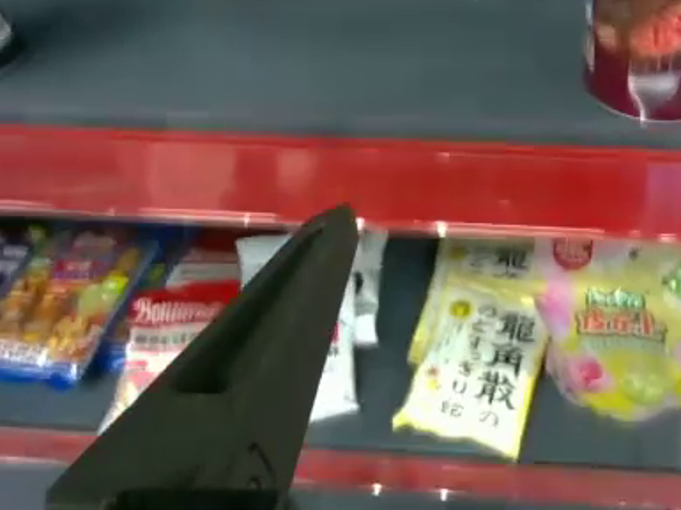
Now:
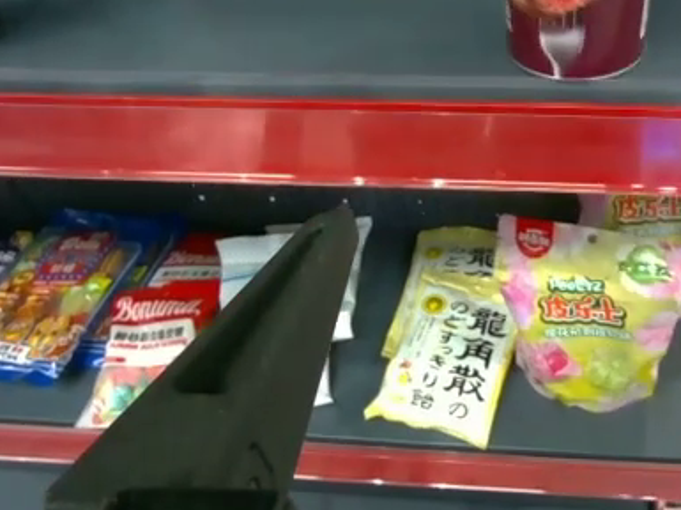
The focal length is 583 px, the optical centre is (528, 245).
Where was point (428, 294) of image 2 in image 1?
[455, 297]
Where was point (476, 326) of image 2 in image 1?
[505, 331]
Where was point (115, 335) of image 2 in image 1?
[136, 338]
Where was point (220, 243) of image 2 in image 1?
[239, 242]
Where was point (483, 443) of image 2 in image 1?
[515, 452]
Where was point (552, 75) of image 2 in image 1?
[637, 116]
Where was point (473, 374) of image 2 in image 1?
[502, 381]
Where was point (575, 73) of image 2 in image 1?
[663, 116]
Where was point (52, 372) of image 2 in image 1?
[72, 375]
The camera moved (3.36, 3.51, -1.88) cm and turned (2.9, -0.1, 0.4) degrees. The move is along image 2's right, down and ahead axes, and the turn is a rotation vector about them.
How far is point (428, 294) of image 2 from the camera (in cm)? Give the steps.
In image 1: (455, 297)
Lens distortion: small
With the camera's turn undone = (455, 297) rotated by (-2.9, 0.1, -0.4) degrees = (456, 327)
Disparity in y = 327 - 294 = 33 px
Pixels from centre = 327 - 245 = 82 px
Depth = (focal length * move down - pixels from centre * move ahead) / disparity = (583 * 3.51 - 82 * (-1.88)) / 33 = (2046.33 - (-154.16)) / 33 = 2200.49 / 33 = 66.7 cm
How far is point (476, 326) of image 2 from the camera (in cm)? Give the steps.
In image 1: (505, 331)
Lens distortion: small
With the camera's turn undone = (505, 331) rotated by (-2.9, 0.1, -0.4) degrees = (507, 362)
Disparity in y = 362 - 326 = 36 px
Pixels from centre = 362 - 245 = 117 px
Depth = (focal length * move down - pixels from centre * move ahead) / disparity = (583 * 3.51 - 117 * (-1.88)) / 36 = (2046.33 - (-219.96)) / 36 = 2266.29 / 36 = 63.0 cm
